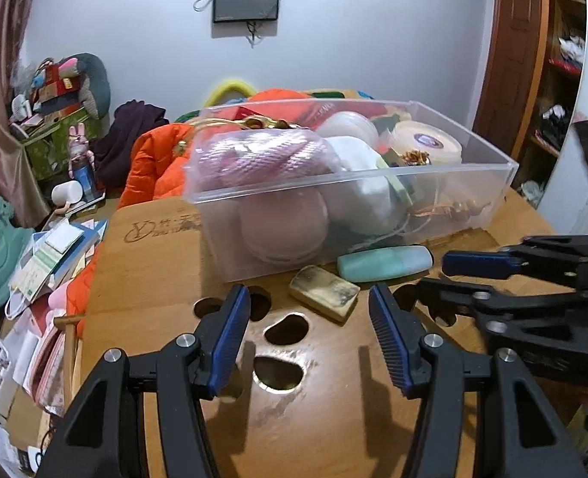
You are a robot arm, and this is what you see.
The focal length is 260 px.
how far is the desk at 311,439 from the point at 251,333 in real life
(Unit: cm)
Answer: 6.7 cm
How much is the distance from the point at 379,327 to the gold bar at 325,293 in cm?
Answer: 5.4 cm
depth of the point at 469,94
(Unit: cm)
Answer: 170.5 cm
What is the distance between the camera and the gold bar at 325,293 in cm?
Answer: 14.9 cm
